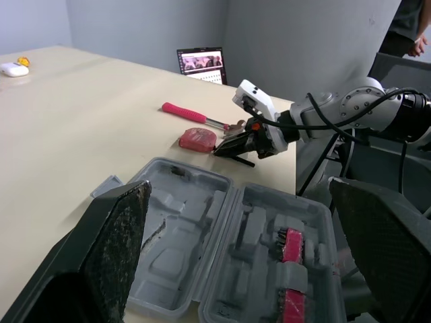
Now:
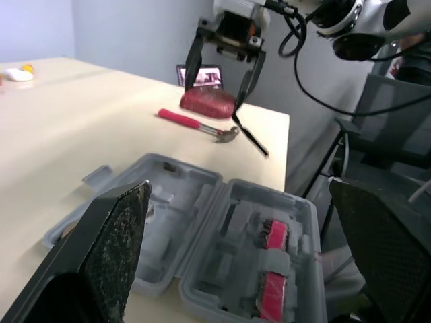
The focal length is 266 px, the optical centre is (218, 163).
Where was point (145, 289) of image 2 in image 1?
[164, 316]
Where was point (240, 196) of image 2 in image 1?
[252, 200]
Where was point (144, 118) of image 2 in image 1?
[148, 114]
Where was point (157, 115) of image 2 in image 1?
[161, 109]
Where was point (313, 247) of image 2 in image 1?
[330, 259]
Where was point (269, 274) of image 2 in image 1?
[287, 292]
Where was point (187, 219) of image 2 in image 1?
[200, 232]
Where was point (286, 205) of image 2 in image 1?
[299, 209]
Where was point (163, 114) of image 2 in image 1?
[167, 108]
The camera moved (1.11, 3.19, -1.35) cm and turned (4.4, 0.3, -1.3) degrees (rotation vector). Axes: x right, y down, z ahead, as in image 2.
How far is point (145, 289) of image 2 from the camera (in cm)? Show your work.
Same point in image 1: (164, 316)
Lens distortion: small
With the camera's turn undone = (164, 316) rotated by (-4.4, -0.3, 1.3) degrees = (156, 343)
Parallax in y = 343 − 289 = 54 px
Pixels from centre = 343 − 163 = 180 px
Depth = (focal length × move down − pixels from centre × move ahead) ÷ parallax = (266 × 3.19 − 180 × (-1.35)) ÷ 54 = (848.54 − (-243)) ÷ 54 = 1091.54 ÷ 54 = 20.2 cm
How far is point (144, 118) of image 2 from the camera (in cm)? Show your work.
Same point in image 1: (148, 114)
Lens distortion: small
With the camera's turn undone = (148, 114) rotated by (-4.4, -0.3, 1.3) degrees = (148, 133)
Parallax in y = 133 − 118 = 15 px
Pixels from centre = 133 − 163 = -30 px
Depth = (focal length × move down − pixels from centre × move ahead) ÷ parallax = (266 × 3.19 − (-30) × (-1.35)) ÷ 15 = (848.54 − 40.5) ÷ 15 = 808.04 ÷ 15 = 53.9 cm
